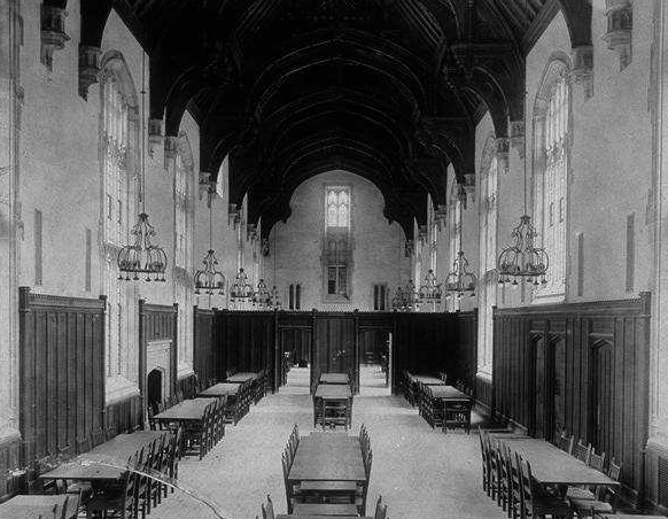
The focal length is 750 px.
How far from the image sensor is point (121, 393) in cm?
1353

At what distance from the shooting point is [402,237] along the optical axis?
1487 inches

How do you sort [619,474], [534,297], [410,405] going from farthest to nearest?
[410,405] > [534,297] > [619,474]

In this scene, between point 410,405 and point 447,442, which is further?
point 410,405

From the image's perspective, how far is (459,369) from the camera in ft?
75.0

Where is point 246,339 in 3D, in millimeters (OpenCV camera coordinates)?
(-2927, 2660, 25039)

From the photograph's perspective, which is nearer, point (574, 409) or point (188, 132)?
point (574, 409)

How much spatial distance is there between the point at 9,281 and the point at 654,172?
761cm

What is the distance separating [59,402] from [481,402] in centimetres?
1225

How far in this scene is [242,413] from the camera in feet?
61.8

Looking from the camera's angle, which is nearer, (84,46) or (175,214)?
(84,46)

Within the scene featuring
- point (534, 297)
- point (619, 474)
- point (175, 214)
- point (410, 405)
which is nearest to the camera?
point (619, 474)

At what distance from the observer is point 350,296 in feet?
123

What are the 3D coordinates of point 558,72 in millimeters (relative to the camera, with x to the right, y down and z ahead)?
(3981, -3308, 13367)

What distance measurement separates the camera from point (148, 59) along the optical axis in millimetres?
15443

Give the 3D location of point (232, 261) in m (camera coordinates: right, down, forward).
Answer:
(-3.59, 0.06, 26.60)

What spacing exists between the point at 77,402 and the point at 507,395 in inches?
364

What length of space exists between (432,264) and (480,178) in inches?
386

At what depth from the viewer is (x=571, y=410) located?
12.0 meters

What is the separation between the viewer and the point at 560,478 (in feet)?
26.2

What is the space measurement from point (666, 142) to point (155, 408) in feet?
34.3

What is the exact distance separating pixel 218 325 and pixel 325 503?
1658 centimetres

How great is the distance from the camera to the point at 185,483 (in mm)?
11110
